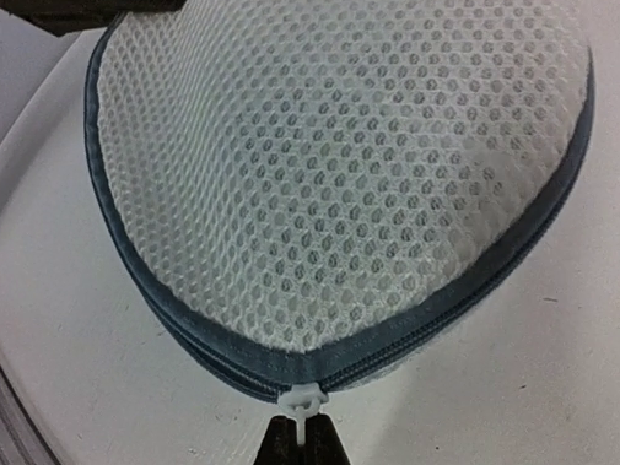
Question: Would you say the spot at (46, 350) lies more than 710 millimetres from where the camera is? (yes/no)
Answer: no

Question: At what distance from the camera does the spot at (539, 1) appear?
Answer: approximately 93 millimetres

Question: I'm trying to tell which is farther from the camera, the spot at (350, 10) or the spot at (348, 447).
Answer: the spot at (348, 447)

Question: distance camera the spot at (101, 460)
Answer: approximately 234 millimetres

Question: which is deeper the spot at (616, 69) or the spot at (413, 141)
Answer: the spot at (616, 69)

Question: Estimate the real-world distance between the spot at (539, 1) and the spot at (616, 69).
Answer: approximately 180 millimetres

Question: The spot at (101, 460) to the spot at (348, 447), how far?
Answer: approximately 173 millimetres

